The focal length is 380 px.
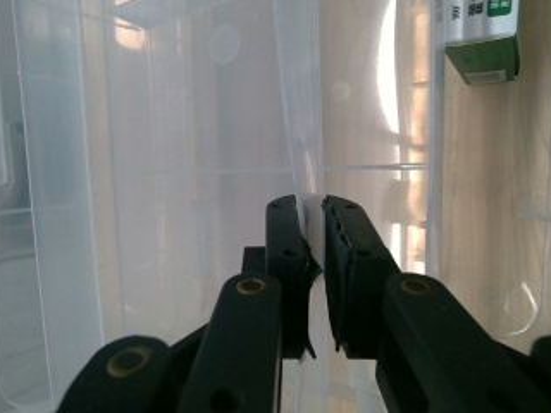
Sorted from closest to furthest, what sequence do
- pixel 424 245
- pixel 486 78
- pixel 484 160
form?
pixel 486 78 → pixel 484 160 → pixel 424 245

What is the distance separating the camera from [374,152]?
0.270 metres

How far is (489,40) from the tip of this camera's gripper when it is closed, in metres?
0.113

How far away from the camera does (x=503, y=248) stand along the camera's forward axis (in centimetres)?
23.6

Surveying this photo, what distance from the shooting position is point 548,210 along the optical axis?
0.726 feet

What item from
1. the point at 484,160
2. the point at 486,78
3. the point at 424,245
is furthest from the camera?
the point at 424,245

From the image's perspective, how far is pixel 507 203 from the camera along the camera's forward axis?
232 millimetres

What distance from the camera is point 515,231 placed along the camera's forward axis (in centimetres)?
23.1

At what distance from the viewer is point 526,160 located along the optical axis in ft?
0.738

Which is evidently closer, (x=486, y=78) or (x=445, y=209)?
(x=486, y=78)

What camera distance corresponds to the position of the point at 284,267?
82 millimetres

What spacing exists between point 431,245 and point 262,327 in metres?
0.226

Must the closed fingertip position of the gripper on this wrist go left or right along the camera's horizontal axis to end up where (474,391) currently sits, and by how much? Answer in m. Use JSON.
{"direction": "right", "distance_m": 0.017}

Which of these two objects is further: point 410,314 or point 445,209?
point 445,209

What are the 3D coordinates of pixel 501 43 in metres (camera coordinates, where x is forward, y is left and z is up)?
(0.154, -0.094, 0.067)

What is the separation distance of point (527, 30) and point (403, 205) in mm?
127

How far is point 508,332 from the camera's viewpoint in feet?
0.783

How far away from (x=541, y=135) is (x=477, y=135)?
0.110ft

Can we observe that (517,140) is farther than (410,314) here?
Yes

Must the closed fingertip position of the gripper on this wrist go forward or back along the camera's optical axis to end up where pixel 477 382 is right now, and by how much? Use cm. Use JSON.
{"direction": "back", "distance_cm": 6.3}

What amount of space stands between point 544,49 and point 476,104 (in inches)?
1.74

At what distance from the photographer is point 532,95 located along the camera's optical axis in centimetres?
22.0

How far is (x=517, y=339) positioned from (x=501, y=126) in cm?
13.5

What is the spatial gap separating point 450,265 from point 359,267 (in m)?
0.203

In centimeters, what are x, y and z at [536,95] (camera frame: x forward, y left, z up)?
(21.9, -15.3, 6.5)

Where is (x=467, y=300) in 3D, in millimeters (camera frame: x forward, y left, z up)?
(250, -129, -63)

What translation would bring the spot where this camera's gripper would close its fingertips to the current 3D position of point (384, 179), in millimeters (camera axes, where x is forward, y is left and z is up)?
(154, -69, 26)
